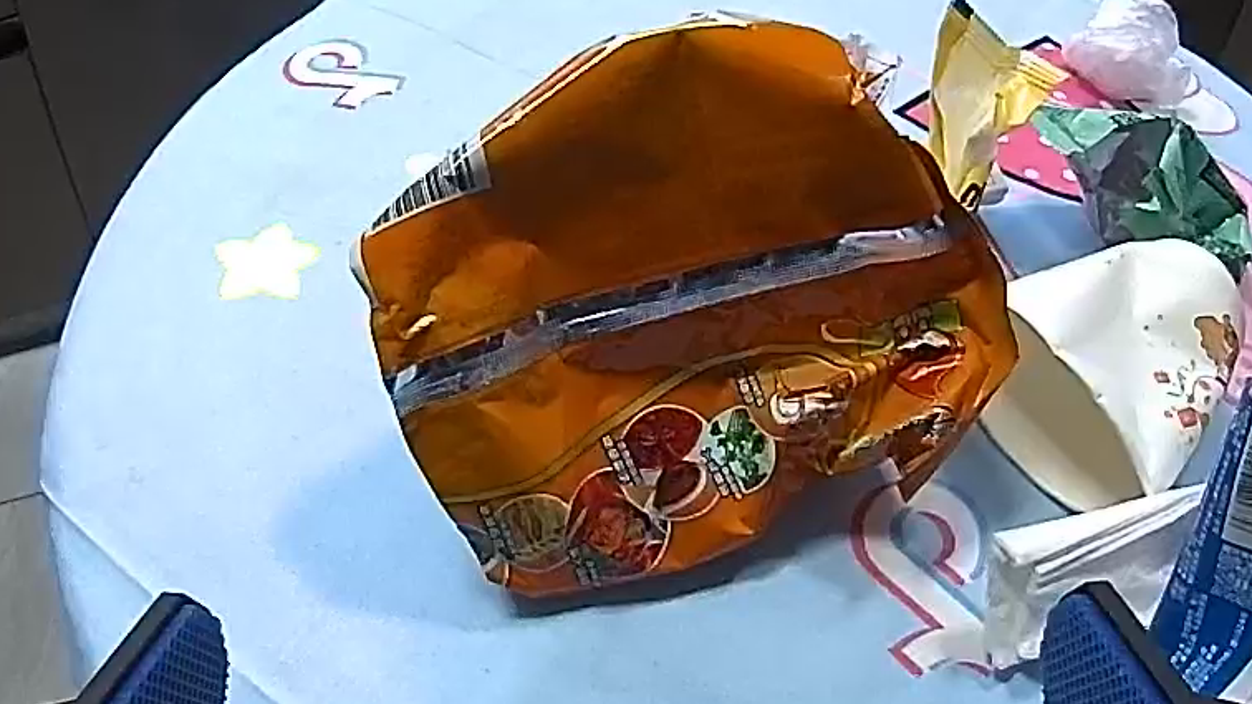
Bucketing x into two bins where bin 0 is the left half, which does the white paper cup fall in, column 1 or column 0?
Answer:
column 1
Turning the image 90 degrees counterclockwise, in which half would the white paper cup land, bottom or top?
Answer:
top
